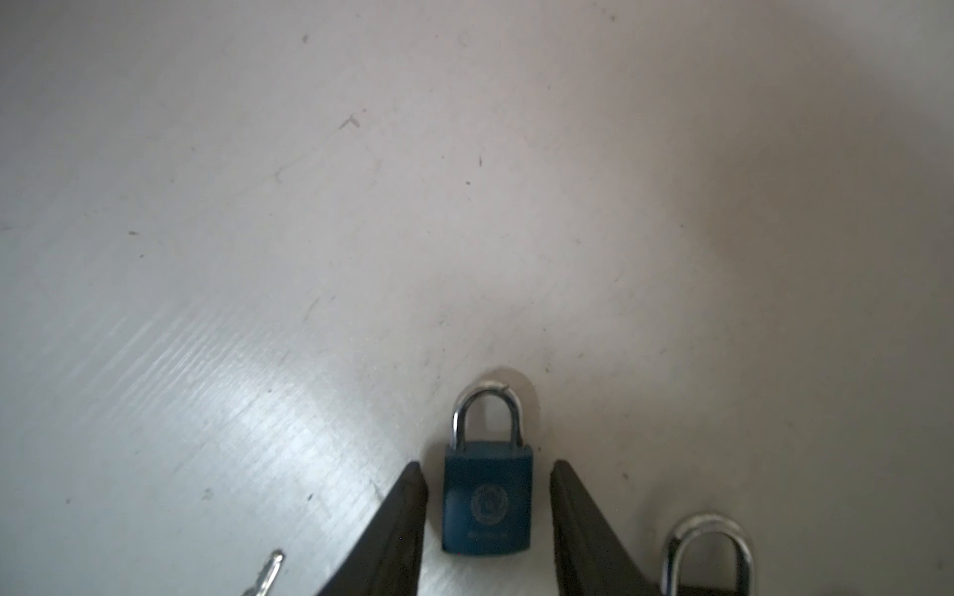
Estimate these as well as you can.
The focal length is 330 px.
<question>What's the depth to the small blue padlock?</question>
<answer>around 9.1cm</answer>
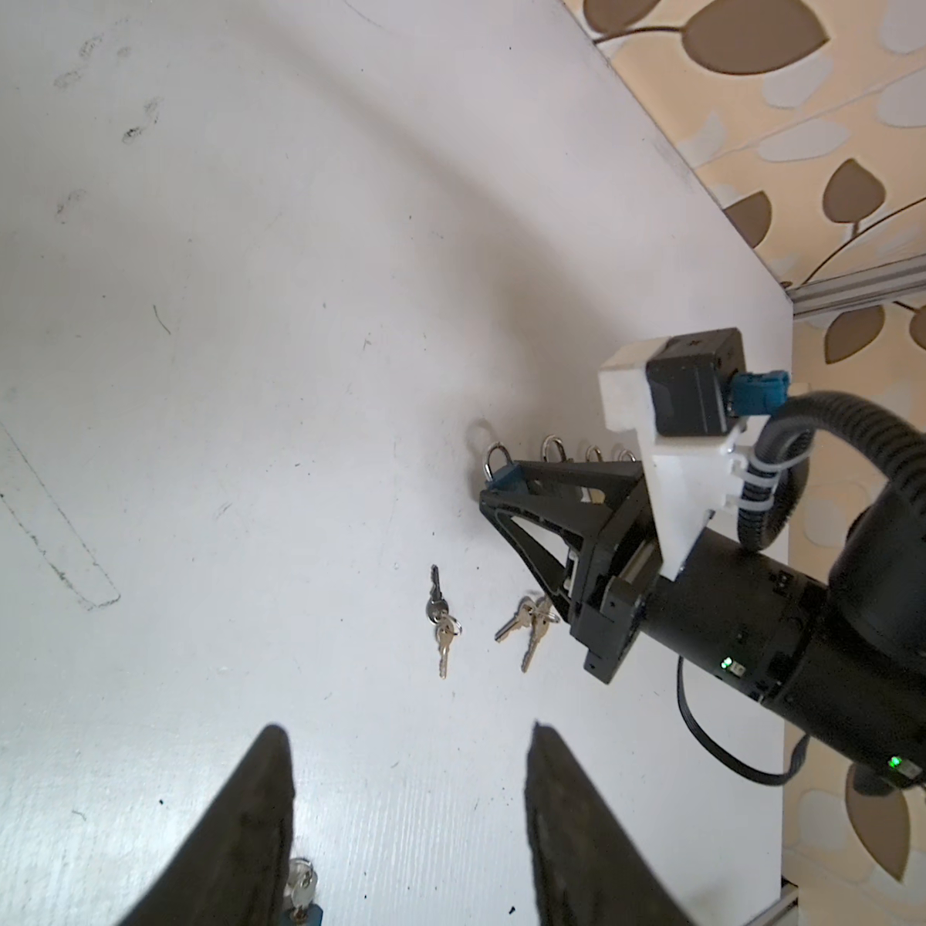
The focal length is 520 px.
<question>What's the depth to the small key located at 447,628?</question>
<answer>around 29.7cm</answer>
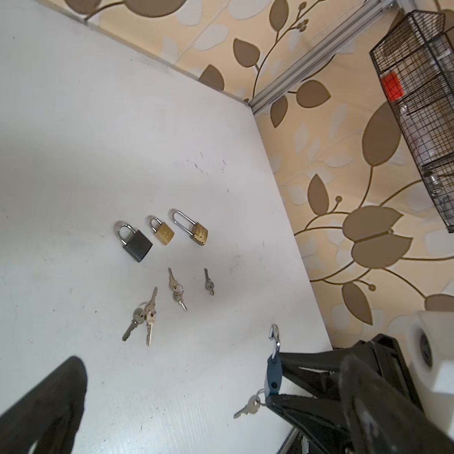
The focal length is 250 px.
<question>What's the depth to the long-shackled brass padlock located at 198,233?</question>
<answer>around 42.5cm</answer>
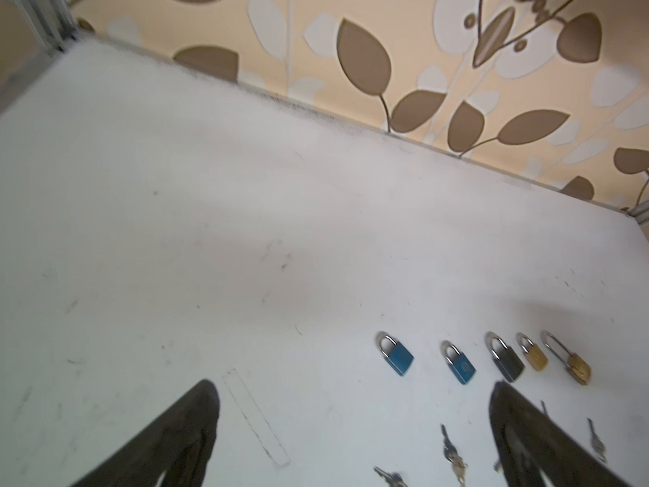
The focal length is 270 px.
<question>What's the depth to the small blue padlock located at 459,364?</question>
<answer>around 31.7cm</answer>
